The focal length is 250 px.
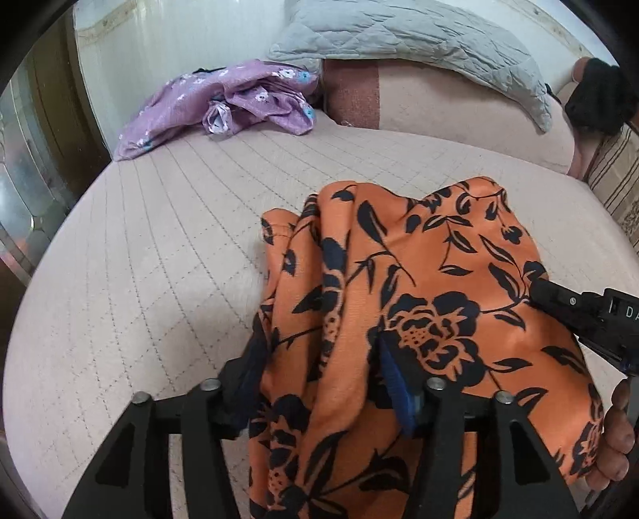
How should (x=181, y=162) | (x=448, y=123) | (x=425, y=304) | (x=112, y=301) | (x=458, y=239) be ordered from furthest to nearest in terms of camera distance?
(x=448, y=123), (x=181, y=162), (x=112, y=301), (x=458, y=239), (x=425, y=304)

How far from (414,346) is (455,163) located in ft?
1.086

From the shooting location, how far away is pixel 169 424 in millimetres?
61

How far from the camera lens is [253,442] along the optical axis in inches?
3.74

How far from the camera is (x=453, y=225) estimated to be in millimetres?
144

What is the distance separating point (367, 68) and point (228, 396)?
49.1 centimetres

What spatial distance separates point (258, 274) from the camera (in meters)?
0.185

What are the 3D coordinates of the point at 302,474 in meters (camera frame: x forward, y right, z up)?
(0.074, -0.006, -0.081)

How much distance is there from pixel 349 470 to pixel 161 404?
0.256 feet

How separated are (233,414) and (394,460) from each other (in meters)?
0.067

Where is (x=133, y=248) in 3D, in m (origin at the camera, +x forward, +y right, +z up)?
(0.207, -0.200, 0.026)

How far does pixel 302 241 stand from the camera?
5.24 inches

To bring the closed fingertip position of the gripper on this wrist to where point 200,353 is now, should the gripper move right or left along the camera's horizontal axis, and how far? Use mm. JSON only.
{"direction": "left", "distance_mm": 80}

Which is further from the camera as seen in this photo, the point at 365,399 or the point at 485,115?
the point at 485,115

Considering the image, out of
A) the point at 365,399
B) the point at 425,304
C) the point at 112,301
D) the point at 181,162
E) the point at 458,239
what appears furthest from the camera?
the point at 181,162

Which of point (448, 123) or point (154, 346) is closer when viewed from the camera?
point (154, 346)

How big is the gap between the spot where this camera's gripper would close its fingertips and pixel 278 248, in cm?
5.5

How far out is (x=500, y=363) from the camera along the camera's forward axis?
87 millimetres

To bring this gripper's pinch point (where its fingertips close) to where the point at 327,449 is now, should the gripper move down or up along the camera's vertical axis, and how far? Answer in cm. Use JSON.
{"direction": "down", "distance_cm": 3.6}

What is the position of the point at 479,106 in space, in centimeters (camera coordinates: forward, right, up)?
(31.6, 31.4, 32.5)

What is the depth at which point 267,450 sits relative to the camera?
0.300 ft

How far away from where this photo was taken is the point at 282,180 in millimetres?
261

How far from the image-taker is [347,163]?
28.6cm

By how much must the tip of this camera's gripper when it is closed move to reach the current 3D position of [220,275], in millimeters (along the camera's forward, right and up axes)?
(54, -78, 33)

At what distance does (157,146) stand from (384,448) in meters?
0.555

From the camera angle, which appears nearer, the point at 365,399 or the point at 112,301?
the point at 365,399

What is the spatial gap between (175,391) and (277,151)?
306 millimetres
